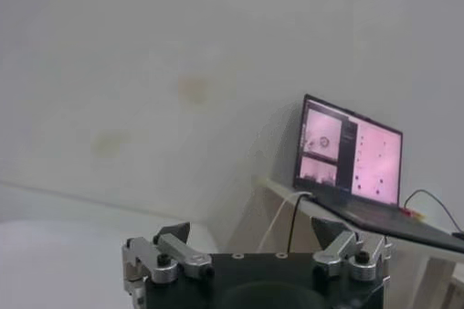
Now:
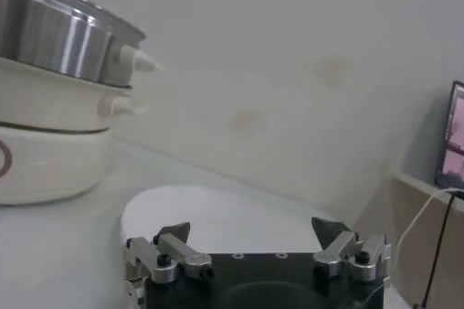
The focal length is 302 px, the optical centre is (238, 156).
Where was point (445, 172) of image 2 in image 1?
[302, 176]
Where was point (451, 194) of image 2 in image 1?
[298, 197]
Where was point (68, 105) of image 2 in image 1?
out of view
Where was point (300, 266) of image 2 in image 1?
on the gripper
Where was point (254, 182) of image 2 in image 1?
[126, 204]
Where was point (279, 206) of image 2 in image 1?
[149, 226]
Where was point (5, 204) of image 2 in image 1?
out of view
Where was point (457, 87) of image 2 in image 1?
[308, 99]
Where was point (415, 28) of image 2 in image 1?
[267, 48]
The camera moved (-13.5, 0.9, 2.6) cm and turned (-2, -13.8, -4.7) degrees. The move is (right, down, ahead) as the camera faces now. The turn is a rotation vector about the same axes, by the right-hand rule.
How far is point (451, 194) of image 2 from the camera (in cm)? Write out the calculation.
In image 1: (298, 197)
Lens distortion: small
Without the rotation = (298, 197) rotated by (2, 13.8, 4.7) degrees = (375, 197)
Shift in x = 375 − 451 = -76 px
Pixels from centre = 375 − 238 = 137 px
Depth = (focal length × move right − pixels from centre × move ahead) / shift = (302 × (-13.5) − 137 × 2.6) / (-76) = (-4077 − 356.2) / (-76) = -4433.2 / (-76) = 58.3 cm
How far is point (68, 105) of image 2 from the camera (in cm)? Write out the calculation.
In image 1: out of view, so can't triangulate
Depth ≈ 31.2 cm
